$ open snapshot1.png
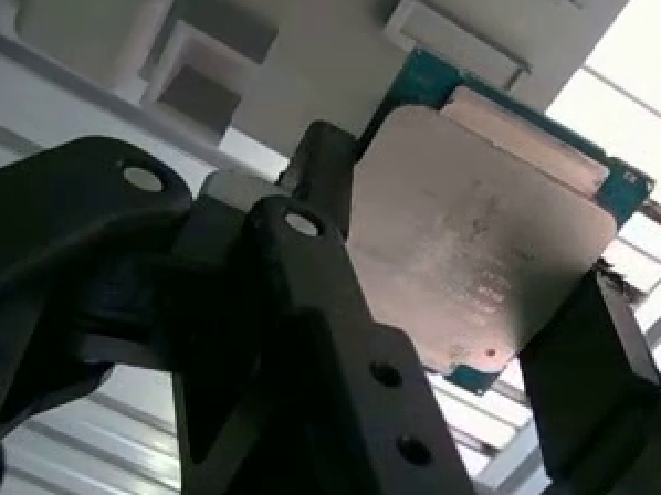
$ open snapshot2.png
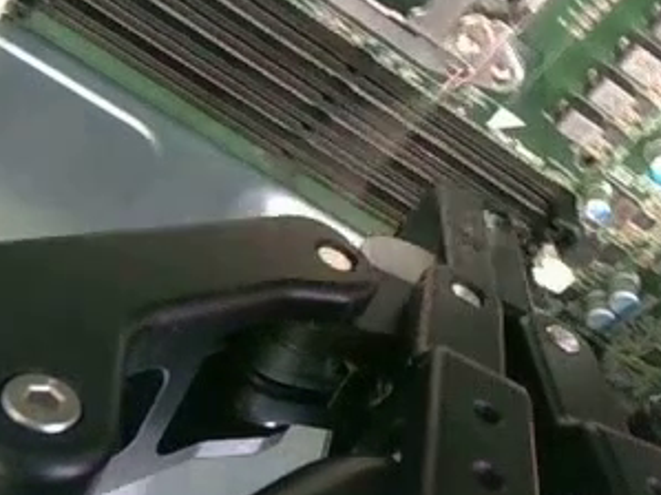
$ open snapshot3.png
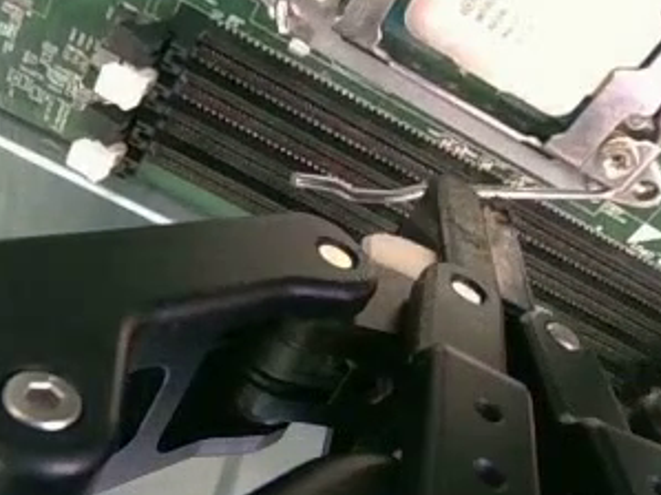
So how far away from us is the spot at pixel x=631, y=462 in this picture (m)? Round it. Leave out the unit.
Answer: 0.09
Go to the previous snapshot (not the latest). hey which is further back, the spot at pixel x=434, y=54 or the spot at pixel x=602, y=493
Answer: spot at pixel x=434, y=54
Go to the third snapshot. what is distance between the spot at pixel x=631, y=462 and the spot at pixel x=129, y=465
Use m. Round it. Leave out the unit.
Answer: 0.05
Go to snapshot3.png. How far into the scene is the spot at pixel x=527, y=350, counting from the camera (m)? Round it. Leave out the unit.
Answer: 0.12
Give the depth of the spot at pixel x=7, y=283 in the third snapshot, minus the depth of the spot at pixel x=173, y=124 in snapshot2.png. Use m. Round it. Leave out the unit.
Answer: -0.15
